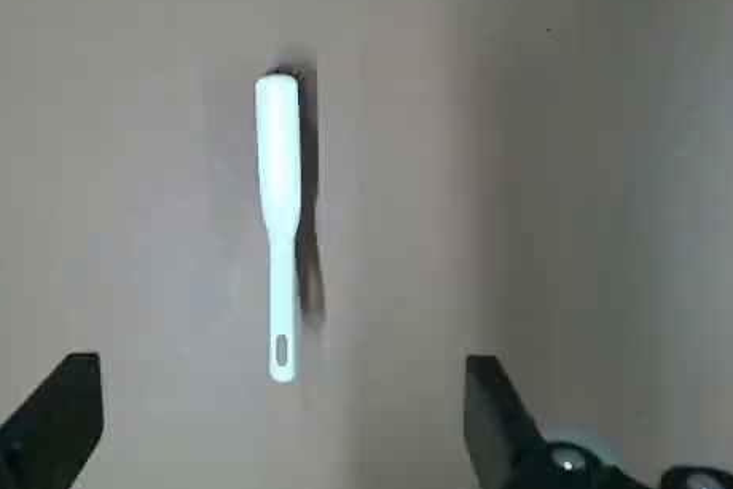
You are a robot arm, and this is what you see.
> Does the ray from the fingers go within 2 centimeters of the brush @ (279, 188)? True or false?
False.
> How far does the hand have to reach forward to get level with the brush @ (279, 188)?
Approximately 40.7 centimeters.
